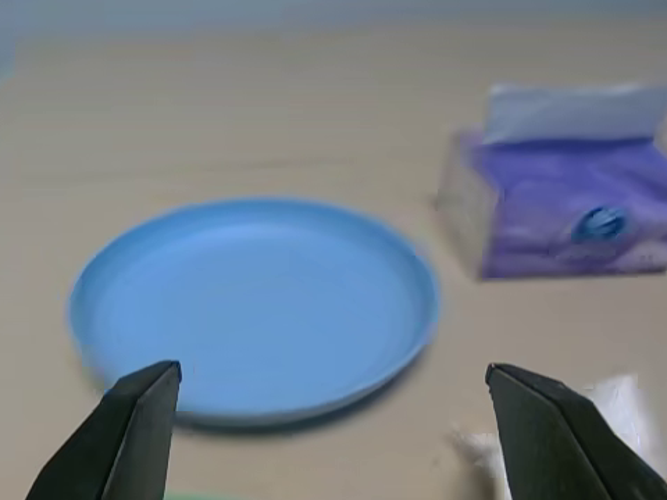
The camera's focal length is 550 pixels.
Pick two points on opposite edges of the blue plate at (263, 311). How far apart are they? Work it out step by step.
Actual size ≈ 18.2 cm
Opposite edges: (70, 311), (437, 311)
Size in pixels = 437 - 70 = 367 px
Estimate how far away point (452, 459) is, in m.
0.23
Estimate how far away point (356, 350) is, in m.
0.27
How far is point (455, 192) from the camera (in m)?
0.36
